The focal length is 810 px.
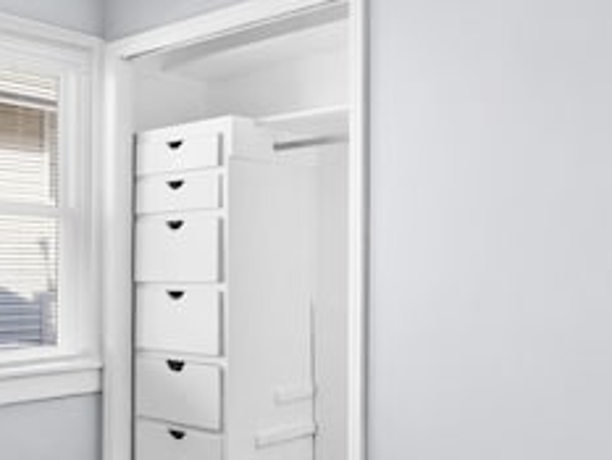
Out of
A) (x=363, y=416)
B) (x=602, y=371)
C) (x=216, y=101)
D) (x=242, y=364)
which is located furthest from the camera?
(x=216, y=101)

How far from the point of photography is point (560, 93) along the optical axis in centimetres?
254

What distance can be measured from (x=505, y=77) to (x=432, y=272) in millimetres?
643

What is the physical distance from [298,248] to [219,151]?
0.63 meters

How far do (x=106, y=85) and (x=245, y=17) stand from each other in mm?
868

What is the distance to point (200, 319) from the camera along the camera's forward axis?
3.50m

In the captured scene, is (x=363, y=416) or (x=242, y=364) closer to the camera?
(x=363, y=416)

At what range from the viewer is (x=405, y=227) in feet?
9.26

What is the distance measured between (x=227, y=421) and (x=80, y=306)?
915 millimetres

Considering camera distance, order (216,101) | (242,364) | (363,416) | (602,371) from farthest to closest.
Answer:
(216,101) → (242,364) → (363,416) → (602,371)

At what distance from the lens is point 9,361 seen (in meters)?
3.36

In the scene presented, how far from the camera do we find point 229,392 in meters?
3.40

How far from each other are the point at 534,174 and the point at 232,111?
2.49 metres

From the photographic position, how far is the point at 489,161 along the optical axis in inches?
105

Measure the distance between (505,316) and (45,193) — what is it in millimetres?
2119

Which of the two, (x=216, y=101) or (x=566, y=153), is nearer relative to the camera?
(x=566, y=153)

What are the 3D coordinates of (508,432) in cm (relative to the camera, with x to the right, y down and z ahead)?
(59, 62, 258)

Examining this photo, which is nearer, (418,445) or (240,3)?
(418,445)

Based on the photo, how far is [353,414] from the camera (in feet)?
9.43

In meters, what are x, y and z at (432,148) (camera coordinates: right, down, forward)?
(0.39, -0.26, 2.78)

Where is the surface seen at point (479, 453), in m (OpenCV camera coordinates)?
(0.52, 0.70, 2.63)

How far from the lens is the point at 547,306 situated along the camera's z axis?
2530 mm

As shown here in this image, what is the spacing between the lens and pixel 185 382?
11.6 ft
